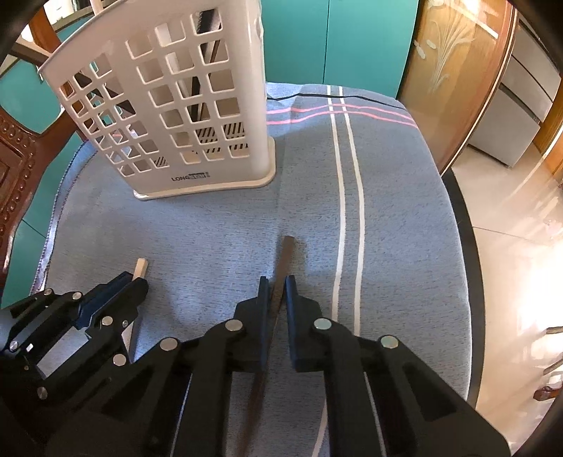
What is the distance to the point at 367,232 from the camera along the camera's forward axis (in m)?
0.132

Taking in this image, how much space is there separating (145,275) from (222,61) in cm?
14.3

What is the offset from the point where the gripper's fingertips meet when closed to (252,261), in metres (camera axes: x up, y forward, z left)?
(0.016, 0.004, 0.017)

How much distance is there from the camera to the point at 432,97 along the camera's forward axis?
1.920 ft

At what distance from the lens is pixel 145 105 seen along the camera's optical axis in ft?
0.296

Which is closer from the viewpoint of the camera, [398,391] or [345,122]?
[398,391]

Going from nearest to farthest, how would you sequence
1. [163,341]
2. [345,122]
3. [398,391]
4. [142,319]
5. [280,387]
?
[398,391], [163,341], [280,387], [142,319], [345,122]

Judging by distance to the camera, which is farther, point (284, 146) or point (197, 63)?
point (284, 146)

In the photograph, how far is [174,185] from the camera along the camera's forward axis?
0.159 metres

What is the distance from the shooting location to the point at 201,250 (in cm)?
13.9

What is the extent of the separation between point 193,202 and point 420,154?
0.648 ft

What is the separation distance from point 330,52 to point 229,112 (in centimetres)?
106.7

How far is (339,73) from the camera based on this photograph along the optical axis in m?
0.876

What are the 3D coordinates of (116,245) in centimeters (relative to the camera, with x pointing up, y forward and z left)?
(-1.4, 14.4, 13.5)

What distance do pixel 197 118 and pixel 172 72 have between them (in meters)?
0.035

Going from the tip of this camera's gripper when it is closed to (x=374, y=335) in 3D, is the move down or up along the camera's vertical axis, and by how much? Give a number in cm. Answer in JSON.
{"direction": "down", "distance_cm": 2.5}

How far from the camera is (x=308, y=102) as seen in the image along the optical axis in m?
0.192

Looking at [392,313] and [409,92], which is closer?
[392,313]

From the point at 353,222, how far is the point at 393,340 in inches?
3.33

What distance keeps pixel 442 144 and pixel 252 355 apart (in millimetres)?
855

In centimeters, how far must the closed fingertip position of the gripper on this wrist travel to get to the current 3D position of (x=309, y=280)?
1.9

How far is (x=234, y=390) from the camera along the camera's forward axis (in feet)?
0.314

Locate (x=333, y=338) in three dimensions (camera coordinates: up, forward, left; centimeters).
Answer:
(-4.0, 7.0, -2.0)

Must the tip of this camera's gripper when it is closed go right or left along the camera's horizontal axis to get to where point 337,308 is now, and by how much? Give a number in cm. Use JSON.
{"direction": "right", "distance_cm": 3.3}

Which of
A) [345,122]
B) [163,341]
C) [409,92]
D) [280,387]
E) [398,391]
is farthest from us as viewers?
[409,92]

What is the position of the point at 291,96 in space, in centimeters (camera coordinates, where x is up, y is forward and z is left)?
(14.0, 19.9, -1.4)

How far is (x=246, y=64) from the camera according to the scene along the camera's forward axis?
0.264 ft
